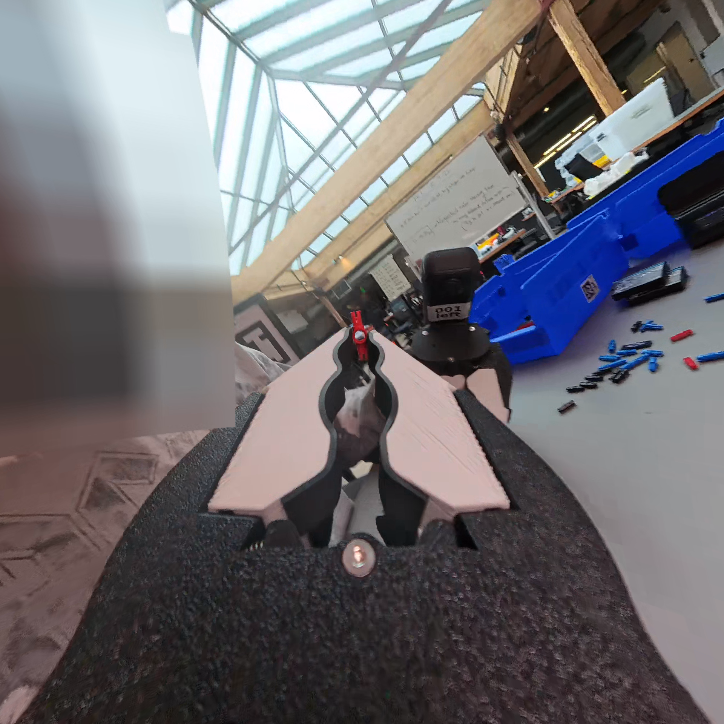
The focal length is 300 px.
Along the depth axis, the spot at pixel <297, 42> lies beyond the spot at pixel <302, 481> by 452.9 cm.
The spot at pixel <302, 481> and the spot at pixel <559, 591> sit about 5.1 cm from each other.
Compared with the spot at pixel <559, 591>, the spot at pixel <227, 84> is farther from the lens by 456.6 cm.
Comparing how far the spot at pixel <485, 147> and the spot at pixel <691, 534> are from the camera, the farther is the spot at pixel <485, 147>.
